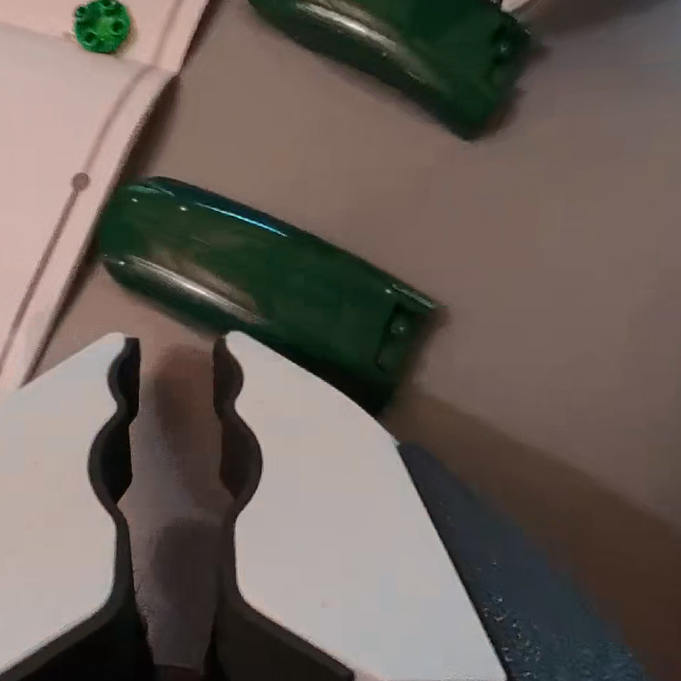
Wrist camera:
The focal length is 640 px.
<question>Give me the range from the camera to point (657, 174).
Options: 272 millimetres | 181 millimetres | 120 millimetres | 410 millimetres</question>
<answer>181 millimetres</answer>
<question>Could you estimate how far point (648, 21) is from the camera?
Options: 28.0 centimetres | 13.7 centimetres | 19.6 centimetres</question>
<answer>19.6 centimetres</answer>
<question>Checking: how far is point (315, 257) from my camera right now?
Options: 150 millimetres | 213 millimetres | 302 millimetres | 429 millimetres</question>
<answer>150 millimetres</answer>
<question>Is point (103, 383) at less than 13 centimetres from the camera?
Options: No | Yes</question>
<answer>Yes</answer>
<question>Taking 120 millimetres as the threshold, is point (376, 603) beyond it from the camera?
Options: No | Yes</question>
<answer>No</answer>
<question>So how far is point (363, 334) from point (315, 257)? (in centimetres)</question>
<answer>2.1 centimetres</answer>
